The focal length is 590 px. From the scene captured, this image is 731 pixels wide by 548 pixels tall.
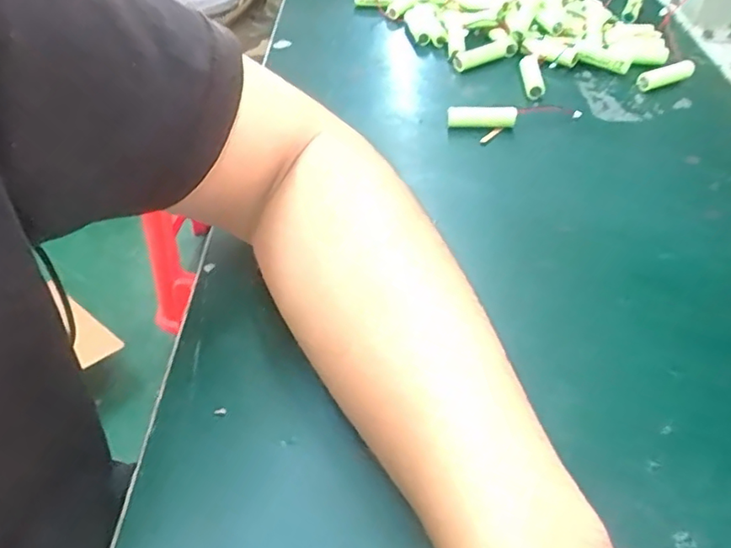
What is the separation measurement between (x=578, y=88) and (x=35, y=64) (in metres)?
0.42

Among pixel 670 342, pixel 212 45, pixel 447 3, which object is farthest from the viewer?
pixel 447 3

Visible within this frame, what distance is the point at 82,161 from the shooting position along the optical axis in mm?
238

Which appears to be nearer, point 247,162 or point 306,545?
point 306,545

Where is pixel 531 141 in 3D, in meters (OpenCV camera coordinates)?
(0.124, -0.099, 0.440)

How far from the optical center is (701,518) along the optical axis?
0.791 feet

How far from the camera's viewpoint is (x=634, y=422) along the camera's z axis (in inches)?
10.82

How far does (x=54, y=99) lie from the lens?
0.21 meters

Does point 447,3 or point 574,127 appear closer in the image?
point 574,127

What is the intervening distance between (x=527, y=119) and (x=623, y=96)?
96 mm

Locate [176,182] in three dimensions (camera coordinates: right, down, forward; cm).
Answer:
(-8.4, -4.1, 26.2)

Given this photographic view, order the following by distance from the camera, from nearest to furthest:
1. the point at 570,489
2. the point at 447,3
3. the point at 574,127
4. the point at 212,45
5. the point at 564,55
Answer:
the point at 570,489
the point at 212,45
the point at 574,127
the point at 564,55
the point at 447,3

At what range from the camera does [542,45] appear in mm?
521

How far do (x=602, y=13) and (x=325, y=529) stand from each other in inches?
21.47

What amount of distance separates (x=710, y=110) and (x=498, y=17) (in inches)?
7.82

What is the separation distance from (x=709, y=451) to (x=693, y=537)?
0.05 metres

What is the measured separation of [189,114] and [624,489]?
0.792 ft

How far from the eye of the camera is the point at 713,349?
30.7 cm

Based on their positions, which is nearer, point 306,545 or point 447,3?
point 306,545

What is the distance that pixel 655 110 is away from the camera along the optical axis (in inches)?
18.40

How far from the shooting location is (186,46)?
241 mm

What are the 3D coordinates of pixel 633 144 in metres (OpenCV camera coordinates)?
(0.199, -0.096, 0.439)

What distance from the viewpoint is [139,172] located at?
253 mm
